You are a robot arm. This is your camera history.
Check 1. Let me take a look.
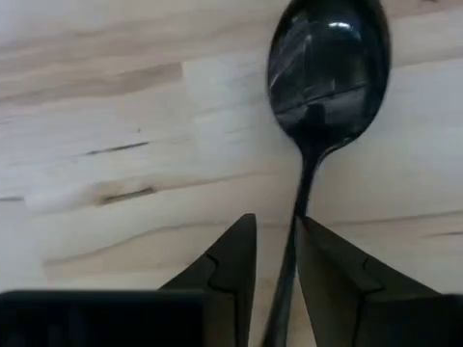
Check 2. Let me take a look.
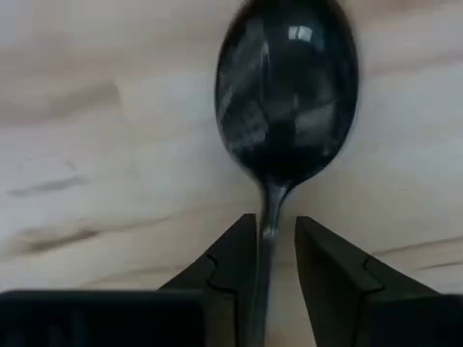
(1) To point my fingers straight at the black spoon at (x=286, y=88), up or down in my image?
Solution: Up.
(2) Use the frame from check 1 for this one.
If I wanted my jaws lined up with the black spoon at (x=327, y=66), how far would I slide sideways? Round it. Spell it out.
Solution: Right: two centimetres.
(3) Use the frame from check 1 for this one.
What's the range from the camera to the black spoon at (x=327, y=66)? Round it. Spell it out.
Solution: Eleven centimetres.
